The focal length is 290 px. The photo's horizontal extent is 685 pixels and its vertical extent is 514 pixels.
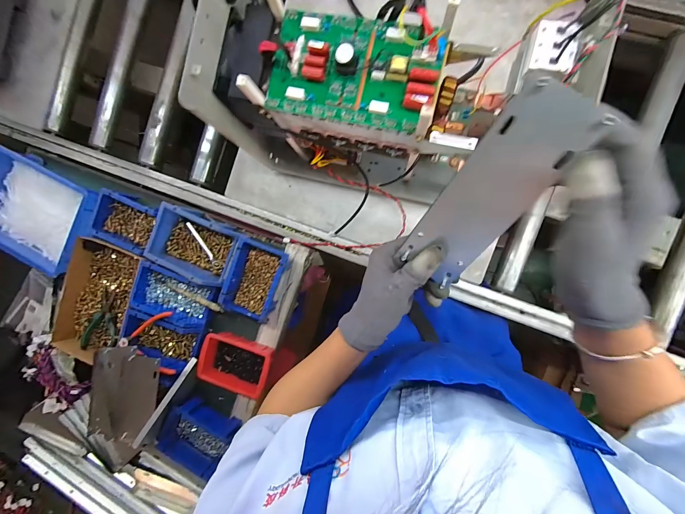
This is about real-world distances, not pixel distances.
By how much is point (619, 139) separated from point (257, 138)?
1.691ft

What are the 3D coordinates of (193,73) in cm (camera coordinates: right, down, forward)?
(-18.0, -22.2, 35.3)

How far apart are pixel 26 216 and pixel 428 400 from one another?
3.175 feet

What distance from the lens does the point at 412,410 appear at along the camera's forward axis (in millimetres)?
261

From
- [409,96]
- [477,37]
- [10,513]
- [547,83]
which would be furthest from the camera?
[10,513]

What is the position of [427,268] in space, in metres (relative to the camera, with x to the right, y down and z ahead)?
(0.082, 0.011, 0.279)

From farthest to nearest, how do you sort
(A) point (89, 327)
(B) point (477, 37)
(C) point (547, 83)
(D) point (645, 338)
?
(A) point (89, 327) > (B) point (477, 37) > (D) point (645, 338) > (C) point (547, 83)

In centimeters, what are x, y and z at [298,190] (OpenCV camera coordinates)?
(-9.7, -14.9, 65.3)

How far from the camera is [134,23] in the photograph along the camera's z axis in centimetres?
72.9

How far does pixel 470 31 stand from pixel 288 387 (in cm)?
75.9

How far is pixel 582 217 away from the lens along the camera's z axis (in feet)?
0.661

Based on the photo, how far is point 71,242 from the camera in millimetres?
640

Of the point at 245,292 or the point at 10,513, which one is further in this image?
the point at 10,513

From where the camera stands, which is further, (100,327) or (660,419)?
(100,327)

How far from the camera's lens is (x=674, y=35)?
1.899 ft

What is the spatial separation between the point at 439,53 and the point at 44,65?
99.2 cm

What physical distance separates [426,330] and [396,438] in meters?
0.250

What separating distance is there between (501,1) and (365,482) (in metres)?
0.826

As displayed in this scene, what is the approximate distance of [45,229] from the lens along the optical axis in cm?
69.3

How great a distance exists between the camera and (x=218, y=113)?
1.384 feet

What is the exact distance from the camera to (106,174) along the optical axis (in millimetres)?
724

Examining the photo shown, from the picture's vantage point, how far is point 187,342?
64.1cm

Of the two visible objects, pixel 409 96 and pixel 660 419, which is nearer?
pixel 660 419
